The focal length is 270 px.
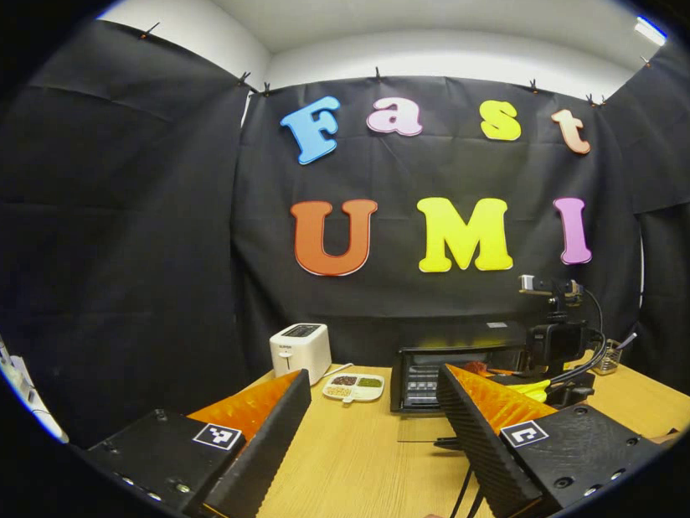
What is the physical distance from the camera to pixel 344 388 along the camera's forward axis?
614mm

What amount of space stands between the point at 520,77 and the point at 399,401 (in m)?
1.709

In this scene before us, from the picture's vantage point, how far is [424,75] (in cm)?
97.6

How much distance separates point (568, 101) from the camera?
712 millimetres

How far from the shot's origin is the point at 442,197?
2.886 ft

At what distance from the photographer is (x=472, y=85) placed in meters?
0.883

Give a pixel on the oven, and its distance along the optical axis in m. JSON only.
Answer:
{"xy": [416, 379], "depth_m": 0.583}

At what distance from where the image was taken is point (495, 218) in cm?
82.6

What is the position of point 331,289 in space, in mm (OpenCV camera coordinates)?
(-48, 118, 909)

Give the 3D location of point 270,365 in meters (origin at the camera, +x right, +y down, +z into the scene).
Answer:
(-0.304, 0.469, 0.952)

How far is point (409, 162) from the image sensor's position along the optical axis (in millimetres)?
916

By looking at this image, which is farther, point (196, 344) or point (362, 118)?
point (362, 118)

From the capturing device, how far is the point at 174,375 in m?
0.647

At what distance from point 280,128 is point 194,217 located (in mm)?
569

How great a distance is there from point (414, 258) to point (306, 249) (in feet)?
1.232

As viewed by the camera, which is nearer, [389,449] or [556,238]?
[389,449]

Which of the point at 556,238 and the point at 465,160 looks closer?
the point at 556,238

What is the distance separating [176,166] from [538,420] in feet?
3.169
